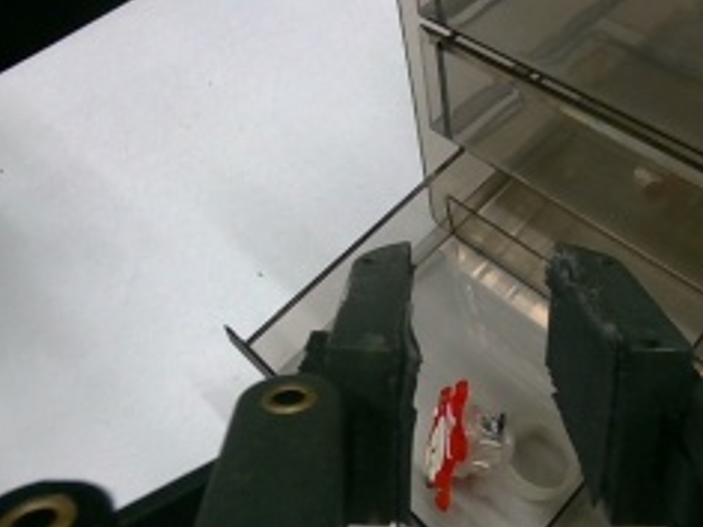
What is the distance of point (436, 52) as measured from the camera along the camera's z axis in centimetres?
13.9

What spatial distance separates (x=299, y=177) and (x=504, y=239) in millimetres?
74

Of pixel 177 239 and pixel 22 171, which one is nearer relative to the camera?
pixel 177 239

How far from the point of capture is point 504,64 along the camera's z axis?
0.411ft

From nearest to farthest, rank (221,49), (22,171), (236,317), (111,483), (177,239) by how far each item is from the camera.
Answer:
(111,483) < (236,317) < (177,239) < (22,171) < (221,49)

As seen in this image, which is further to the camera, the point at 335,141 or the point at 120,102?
the point at 120,102

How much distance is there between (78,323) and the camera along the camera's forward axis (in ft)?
0.656

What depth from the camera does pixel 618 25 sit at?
0.098 metres

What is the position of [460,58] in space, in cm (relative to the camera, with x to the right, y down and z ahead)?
(2.3, -4.3, 13.4)

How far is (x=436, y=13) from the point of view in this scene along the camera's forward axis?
0.430ft

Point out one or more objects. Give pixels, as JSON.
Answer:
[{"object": "small red-and-white ring toy", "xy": [469, 451]}]

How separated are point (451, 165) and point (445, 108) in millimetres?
16

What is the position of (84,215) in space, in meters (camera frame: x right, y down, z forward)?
(-0.087, -0.016, 0.226)

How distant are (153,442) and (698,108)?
0.481 ft

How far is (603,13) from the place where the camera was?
0.325 ft

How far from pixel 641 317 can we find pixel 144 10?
11.18 inches

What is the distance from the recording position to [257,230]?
0.206m

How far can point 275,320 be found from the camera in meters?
0.151
